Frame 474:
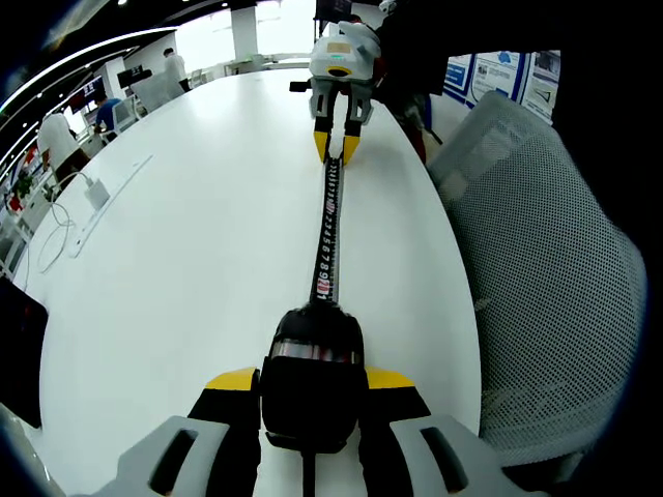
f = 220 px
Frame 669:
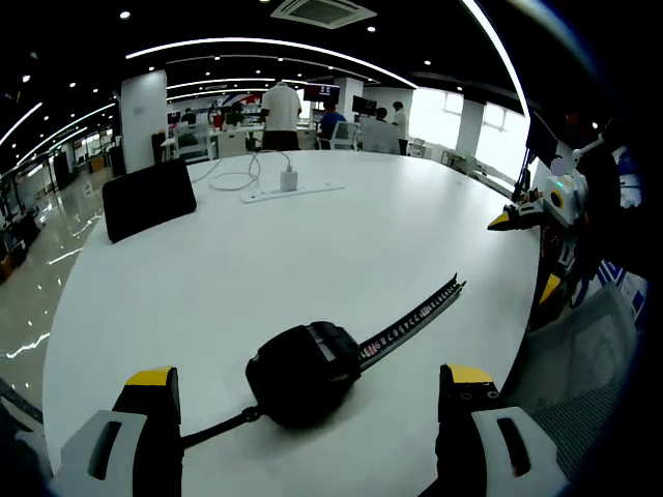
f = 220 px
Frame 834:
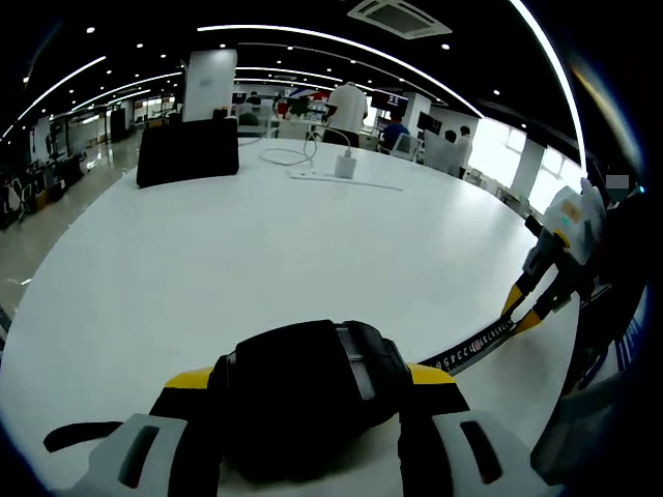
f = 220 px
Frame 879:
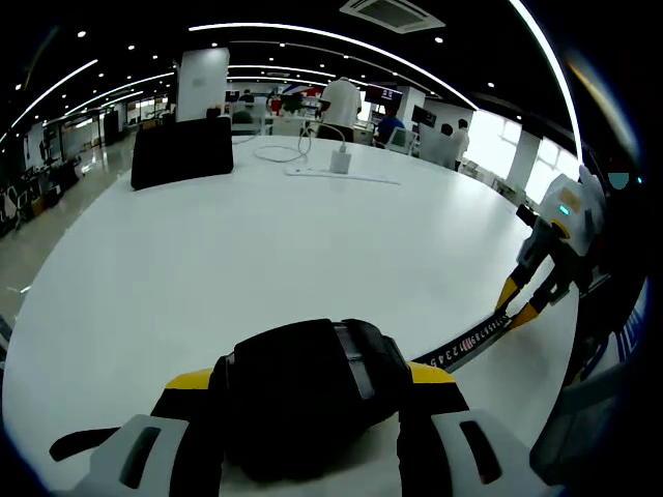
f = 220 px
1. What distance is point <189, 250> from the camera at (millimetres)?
215
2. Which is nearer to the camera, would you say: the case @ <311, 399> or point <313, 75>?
case @ <311, 399>
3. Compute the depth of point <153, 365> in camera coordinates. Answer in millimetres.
114
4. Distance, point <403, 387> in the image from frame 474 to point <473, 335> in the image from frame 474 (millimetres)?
151
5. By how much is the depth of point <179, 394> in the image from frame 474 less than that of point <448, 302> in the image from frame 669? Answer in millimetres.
144
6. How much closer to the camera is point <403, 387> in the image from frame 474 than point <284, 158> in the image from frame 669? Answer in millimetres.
829
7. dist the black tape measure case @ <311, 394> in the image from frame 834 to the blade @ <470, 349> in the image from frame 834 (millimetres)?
184
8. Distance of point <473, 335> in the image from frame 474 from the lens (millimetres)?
169
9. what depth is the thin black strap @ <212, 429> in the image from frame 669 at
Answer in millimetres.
134
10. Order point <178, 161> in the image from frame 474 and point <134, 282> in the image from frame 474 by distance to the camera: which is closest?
point <134, 282> in the image from frame 474
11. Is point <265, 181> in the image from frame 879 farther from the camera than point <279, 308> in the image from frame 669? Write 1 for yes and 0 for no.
1
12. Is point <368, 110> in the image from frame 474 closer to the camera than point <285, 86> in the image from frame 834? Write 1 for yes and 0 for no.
1
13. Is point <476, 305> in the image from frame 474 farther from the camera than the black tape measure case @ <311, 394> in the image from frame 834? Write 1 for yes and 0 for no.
1
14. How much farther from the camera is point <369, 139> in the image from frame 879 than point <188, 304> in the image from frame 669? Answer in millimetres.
2806
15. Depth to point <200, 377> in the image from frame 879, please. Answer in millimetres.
81
